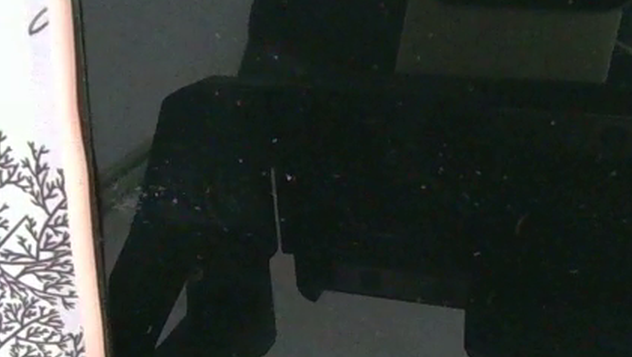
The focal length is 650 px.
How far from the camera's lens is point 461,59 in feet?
0.249

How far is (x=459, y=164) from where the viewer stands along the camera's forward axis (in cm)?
8.0

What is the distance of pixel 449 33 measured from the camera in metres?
0.075

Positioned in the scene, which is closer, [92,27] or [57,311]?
[92,27]

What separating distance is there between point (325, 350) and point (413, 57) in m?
0.045

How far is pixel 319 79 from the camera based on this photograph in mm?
81

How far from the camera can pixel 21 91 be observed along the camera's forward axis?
3.63 inches

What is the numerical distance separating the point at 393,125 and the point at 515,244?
0.074ft

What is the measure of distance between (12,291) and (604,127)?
0.298 ft

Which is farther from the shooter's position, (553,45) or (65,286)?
(65,286)

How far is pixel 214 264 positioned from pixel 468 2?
0.163ft

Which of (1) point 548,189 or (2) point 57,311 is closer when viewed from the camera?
(1) point 548,189

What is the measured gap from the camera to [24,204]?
10.0 centimetres

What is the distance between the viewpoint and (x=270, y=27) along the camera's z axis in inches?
3.14

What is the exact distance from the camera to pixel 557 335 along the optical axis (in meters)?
0.087

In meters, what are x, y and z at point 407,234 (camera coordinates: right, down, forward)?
(0.012, 0.007, 0.086)

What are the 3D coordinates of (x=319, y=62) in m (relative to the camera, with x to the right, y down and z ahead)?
(0.001, -0.014, 0.080)

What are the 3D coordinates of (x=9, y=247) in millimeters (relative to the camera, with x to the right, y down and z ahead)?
(-46, 11, 103)

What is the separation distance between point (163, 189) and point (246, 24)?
0.085 ft

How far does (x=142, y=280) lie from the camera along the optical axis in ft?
0.322

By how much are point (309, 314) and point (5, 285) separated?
0.049 meters
